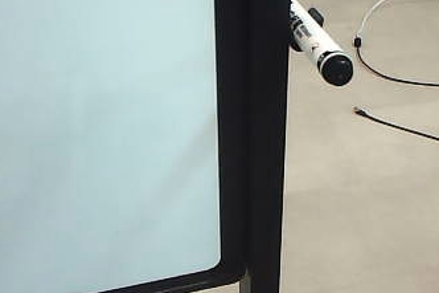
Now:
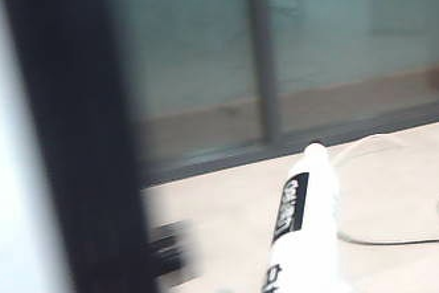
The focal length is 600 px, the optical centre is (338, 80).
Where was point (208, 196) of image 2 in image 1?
hidden
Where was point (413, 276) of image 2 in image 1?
[434, 112]
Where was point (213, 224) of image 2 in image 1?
hidden
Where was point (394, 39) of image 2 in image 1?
out of view
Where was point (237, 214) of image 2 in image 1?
hidden
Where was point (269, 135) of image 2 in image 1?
out of view
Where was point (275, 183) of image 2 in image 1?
hidden
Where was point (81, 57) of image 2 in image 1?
out of view
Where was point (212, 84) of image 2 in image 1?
out of view
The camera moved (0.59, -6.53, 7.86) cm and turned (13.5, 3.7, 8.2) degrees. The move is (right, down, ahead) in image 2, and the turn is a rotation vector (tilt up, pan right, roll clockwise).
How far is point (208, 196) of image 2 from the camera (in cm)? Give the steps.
Same point in image 1: hidden, so can't triangulate
Depth ≈ 223.7 cm
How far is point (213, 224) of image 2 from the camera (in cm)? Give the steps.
Same point in image 1: hidden, so can't triangulate
Depth ≈ 204.0 cm
